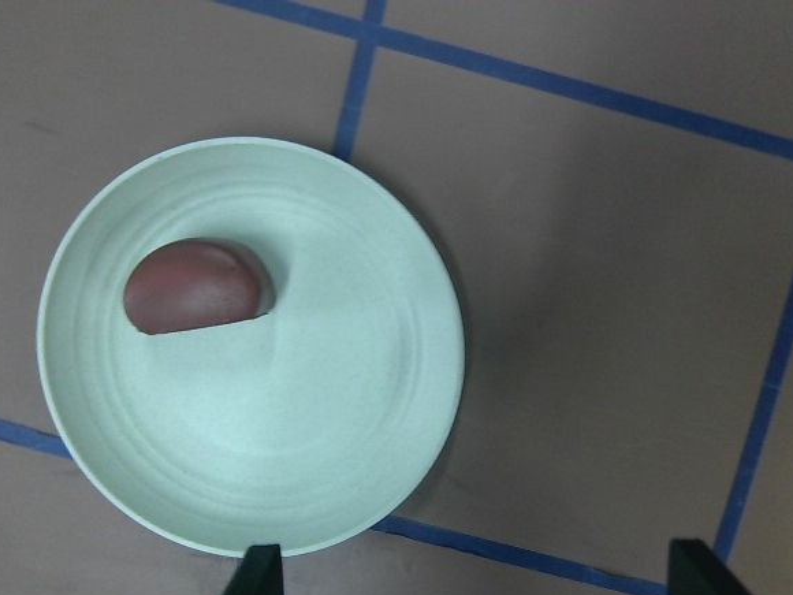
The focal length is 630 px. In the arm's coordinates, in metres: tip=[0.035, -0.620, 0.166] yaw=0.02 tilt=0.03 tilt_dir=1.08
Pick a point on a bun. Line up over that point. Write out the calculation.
Bun: pixel (196, 285)
Spot straight below the gripper: (444, 424)
Gap right in the picture ≈ -0.110 m
Gap up in the picture ≈ 0.069 m
Picture right, in the arm's axes = (cos(yaw), sin(yaw)) = (cos(0.02), sin(0.02)) = (1.000, 0.020)
Picture up, in the arm's axes = (-sin(yaw), cos(yaw)) = (-0.020, 1.000)
Move = gap right · picture right + gap up · picture up = -0.110 · (1.000, 0.020) + 0.069 · (-0.020, 1.000) = (-0.111, 0.067) m
New position = tip + move = (0.035, -0.620) + (-0.111, 0.067) = (-0.076, -0.553) m
Length of the move = √((-0.111)² + 0.067²) = 0.130 m
Lined up before the move (within 0.02 m)? 0.130 ≥ 0.02, so no
